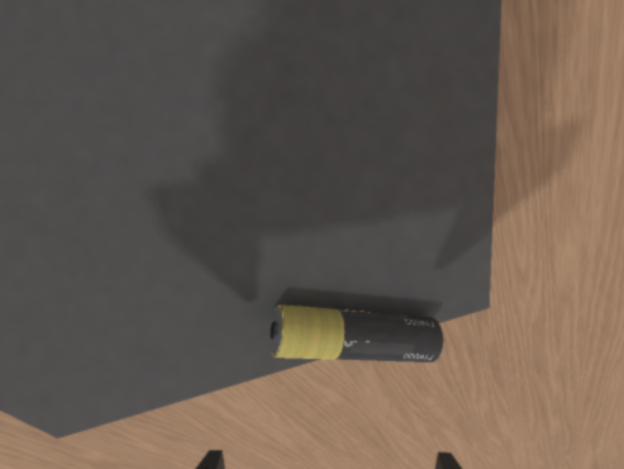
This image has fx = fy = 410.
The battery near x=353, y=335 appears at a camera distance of 145 mm.
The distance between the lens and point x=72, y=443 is 199 mm.
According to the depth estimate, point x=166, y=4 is 84 mm from the camera.
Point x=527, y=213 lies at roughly 141 mm from the camera.
